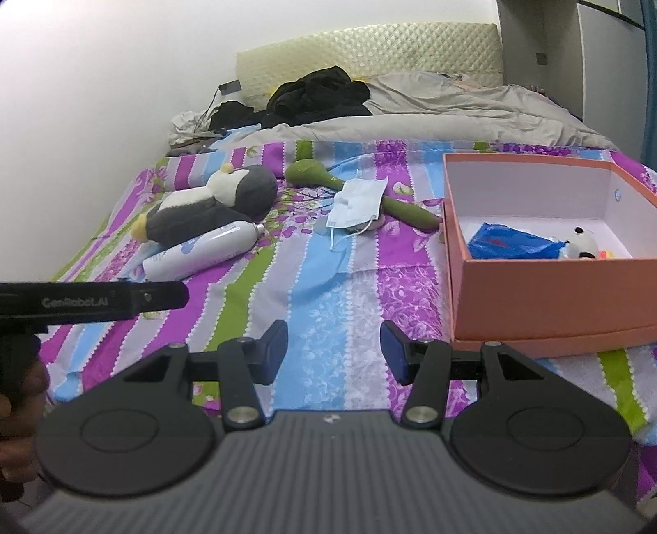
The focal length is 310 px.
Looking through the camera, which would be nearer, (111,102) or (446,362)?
(446,362)

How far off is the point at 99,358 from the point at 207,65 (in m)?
2.26

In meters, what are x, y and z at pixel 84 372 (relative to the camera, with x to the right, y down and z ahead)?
(-0.369, 0.176, 0.312)

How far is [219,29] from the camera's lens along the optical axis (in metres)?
1.67

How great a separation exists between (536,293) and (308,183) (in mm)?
588

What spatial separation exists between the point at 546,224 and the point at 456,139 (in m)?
0.37

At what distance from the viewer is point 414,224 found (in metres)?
0.50

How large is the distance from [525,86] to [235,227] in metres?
2.22

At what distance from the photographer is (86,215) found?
1.12m

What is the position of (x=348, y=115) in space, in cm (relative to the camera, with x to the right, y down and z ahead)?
(5.4, -51.0, 104.2)

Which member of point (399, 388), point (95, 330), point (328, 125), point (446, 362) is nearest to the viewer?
point (446, 362)

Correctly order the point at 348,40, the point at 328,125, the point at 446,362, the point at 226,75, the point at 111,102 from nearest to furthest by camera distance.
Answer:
the point at 446,362 → the point at 328,125 → the point at 111,102 → the point at 348,40 → the point at 226,75

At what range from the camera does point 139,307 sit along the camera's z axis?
14.8 centimetres

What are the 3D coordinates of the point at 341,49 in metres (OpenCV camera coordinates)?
(0.049, -1.354, 1.697)

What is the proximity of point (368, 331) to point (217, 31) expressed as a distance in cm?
236.8

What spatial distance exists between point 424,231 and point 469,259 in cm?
27.8

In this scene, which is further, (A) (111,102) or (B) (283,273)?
(A) (111,102)

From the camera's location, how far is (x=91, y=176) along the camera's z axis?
1.14 m

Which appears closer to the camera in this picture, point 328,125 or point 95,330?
point 95,330

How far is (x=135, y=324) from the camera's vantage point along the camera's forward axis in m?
0.40

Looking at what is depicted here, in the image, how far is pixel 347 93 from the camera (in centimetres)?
111.5

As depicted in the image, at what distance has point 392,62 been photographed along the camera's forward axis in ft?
5.56

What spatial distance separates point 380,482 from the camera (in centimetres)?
3.9
